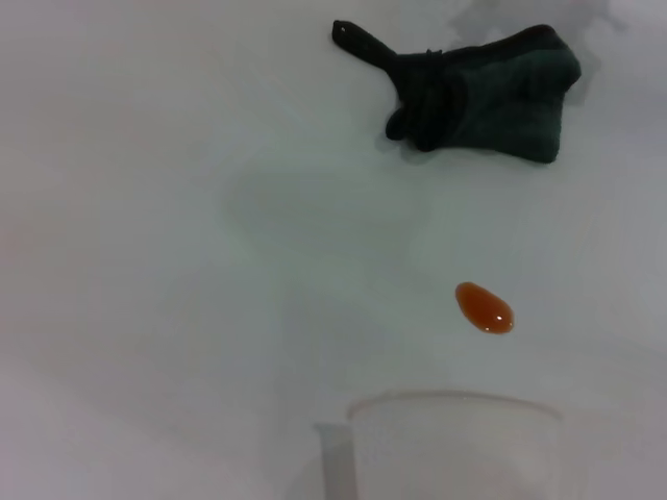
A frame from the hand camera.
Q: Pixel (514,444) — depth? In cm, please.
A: 26.6 cm
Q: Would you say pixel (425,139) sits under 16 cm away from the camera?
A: No
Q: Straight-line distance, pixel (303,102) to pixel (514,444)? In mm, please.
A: 215 mm
